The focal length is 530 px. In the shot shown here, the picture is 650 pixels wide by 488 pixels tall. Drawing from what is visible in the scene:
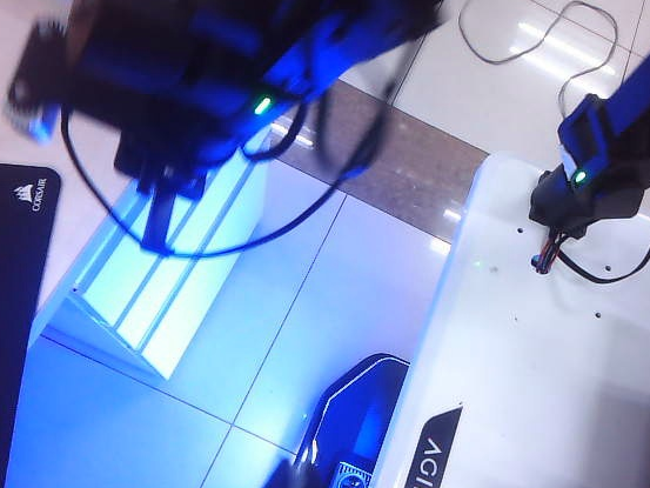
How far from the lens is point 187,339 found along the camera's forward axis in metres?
1.090

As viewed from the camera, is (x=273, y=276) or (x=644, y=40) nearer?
(x=273, y=276)

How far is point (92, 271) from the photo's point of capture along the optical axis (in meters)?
0.474

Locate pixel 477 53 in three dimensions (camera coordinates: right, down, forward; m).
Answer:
(0.449, -0.559, 1.566)

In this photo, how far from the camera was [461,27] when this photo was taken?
159.1 cm

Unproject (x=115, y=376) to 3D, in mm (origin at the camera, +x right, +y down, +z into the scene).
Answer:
(-424, 270, 1102)

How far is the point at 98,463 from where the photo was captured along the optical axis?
1043mm

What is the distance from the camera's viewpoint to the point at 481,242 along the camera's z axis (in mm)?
498

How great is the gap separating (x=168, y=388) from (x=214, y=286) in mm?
229

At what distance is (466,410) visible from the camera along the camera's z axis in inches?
17.16

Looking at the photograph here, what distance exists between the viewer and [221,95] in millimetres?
268

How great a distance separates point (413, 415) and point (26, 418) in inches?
36.07

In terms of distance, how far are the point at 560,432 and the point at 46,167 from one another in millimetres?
484

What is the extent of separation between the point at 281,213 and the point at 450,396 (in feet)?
2.939

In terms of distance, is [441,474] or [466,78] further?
[466,78]

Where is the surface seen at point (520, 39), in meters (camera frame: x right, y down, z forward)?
(0.591, -0.620, 1.614)

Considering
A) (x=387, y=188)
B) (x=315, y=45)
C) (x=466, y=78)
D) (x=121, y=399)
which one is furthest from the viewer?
(x=466, y=78)

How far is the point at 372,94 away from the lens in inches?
57.19

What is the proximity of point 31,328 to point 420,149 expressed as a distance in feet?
3.772

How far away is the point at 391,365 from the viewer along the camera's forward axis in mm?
1110

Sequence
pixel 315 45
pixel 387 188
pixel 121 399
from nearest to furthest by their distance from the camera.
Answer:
pixel 315 45
pixel 121 399
pixel 387 188

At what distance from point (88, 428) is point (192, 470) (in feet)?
0.712
